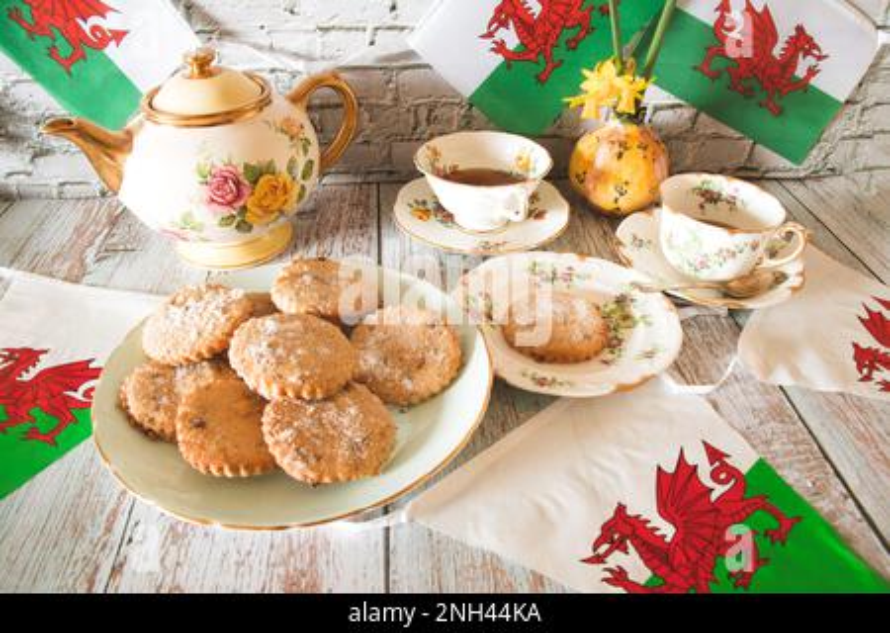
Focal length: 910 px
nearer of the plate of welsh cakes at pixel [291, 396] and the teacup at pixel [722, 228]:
the plate of welsh cakes
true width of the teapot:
0.225 m
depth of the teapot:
0.661 m
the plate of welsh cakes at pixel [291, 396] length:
0.241 m
